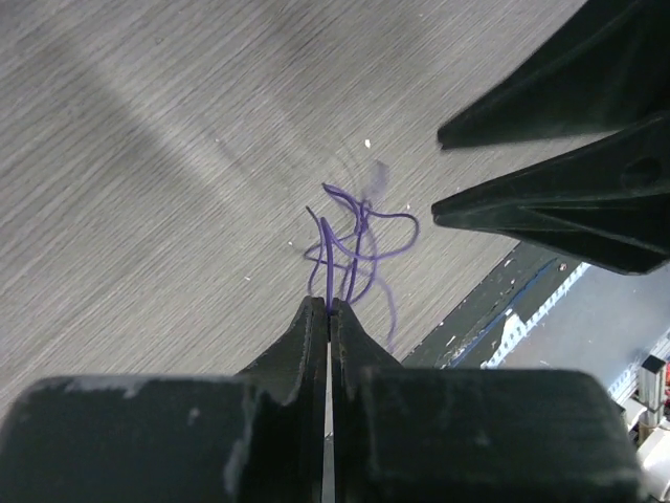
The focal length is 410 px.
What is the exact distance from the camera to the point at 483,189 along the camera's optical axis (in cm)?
14.8

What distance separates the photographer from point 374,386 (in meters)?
0.035

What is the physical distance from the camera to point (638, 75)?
0.133m

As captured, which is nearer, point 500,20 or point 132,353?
point 132,353

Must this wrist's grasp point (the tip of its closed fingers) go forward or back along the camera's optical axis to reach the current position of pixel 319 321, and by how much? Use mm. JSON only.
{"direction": "back", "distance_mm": 35}

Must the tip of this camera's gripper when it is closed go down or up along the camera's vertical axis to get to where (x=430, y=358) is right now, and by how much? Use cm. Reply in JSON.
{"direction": "down", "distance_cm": 8.2}

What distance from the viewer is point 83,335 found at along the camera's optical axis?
0.714 ft

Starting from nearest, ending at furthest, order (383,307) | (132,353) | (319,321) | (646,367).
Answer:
1. (319,321)
2. (132,353)
3. (383,307)
4. (646,367)

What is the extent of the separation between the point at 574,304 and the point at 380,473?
55.1cm

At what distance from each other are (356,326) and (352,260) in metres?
0.185

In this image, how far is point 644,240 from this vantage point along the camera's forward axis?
13.5 cm

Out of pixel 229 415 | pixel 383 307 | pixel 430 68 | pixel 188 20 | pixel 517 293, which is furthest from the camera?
pixel 517 293

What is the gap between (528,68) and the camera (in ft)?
0.467

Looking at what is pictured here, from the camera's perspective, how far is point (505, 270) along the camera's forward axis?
39.8 centimetres

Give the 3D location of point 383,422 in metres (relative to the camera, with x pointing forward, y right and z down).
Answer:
(0.032, 0.004, 0.013)

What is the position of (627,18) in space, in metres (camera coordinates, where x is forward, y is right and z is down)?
(0.116, 0.083, -0.067)

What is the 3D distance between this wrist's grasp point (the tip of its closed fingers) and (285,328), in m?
0.145

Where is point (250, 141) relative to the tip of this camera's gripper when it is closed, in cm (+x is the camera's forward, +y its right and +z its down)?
(7.5, -4.3, -7.9)

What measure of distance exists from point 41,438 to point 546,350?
56.7 centimetres

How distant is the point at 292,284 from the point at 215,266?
0.182 feet

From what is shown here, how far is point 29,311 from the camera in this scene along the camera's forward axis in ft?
0.656

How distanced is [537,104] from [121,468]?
16.5cm

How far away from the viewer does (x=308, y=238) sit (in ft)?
0.880

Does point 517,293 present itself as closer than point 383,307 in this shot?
No

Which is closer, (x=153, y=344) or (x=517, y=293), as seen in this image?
(x=153, y=344)

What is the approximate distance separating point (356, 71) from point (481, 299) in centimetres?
25.1

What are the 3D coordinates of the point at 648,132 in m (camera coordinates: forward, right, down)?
(0.105, 0.081, -0.031)
